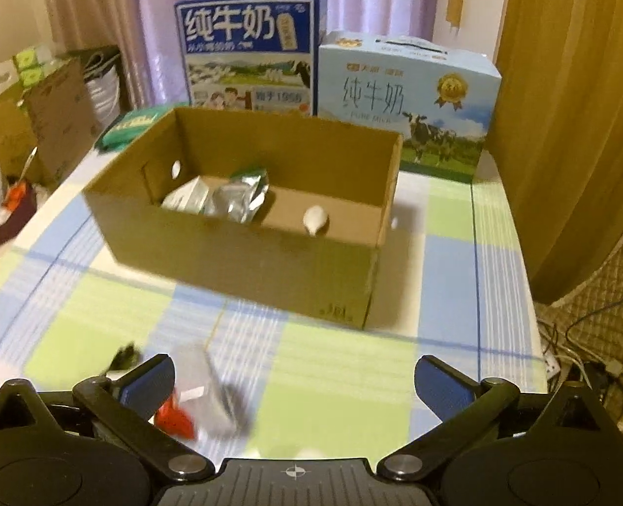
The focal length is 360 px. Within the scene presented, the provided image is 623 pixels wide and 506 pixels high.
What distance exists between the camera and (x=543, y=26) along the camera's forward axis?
464mm

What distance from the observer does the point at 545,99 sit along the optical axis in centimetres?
56.0

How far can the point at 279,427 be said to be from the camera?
0.317 m

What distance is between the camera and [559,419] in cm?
6.4

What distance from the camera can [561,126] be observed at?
58.7cm

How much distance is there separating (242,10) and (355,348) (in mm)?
480

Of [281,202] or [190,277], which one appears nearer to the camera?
[190,277]

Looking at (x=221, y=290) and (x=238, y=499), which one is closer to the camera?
(x=238, y=499)

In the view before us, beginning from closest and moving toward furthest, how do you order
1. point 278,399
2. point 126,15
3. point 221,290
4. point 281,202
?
1. point 278,399
2. point 221,290
3. point 281,202
4. point 126,15

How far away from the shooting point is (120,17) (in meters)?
1.206

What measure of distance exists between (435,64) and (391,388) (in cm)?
42.5

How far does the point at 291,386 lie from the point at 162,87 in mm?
1595

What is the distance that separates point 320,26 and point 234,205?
0.940 feet

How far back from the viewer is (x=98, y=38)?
134.5 cm

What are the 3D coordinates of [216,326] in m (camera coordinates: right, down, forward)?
(-0.104, 0.080, 0.394)

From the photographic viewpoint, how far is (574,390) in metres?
0.072

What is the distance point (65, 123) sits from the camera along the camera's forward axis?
1084 millimetres

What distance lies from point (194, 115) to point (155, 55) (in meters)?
1.226

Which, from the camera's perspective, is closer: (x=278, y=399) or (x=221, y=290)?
(x=278, y=399)

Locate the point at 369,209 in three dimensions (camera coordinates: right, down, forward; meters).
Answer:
(0.084, -0.062, 0.524)

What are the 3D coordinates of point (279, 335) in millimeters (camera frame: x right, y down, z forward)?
(-34, 88, 387)

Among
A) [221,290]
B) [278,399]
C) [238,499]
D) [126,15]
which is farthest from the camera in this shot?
[126,15]

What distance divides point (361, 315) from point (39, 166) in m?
1.220
